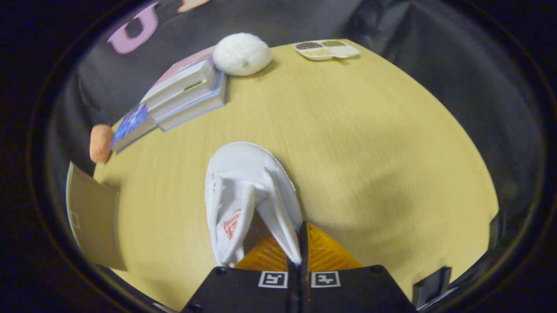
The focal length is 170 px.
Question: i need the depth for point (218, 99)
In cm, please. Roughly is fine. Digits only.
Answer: 30

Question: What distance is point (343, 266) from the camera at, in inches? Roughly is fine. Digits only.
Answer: 3

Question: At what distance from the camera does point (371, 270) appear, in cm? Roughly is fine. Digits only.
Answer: 6

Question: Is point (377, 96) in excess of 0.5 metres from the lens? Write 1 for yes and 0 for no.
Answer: 0

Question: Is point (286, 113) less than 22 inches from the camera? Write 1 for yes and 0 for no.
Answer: 1

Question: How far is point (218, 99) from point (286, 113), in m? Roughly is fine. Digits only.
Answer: 0.15

